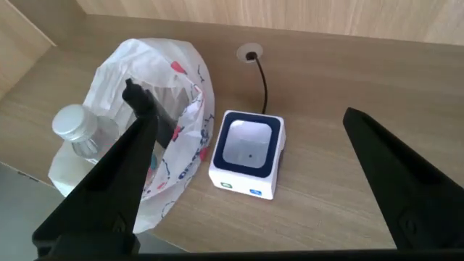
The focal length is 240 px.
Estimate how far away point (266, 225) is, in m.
0.328
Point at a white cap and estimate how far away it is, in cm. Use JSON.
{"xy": [75, 124], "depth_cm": 26.1}
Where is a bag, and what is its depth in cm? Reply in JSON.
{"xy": [160, 71], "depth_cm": 44.9}
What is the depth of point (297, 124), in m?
0.400
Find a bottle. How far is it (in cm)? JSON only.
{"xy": [89, 130], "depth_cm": 27.0}
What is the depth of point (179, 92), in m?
0.455
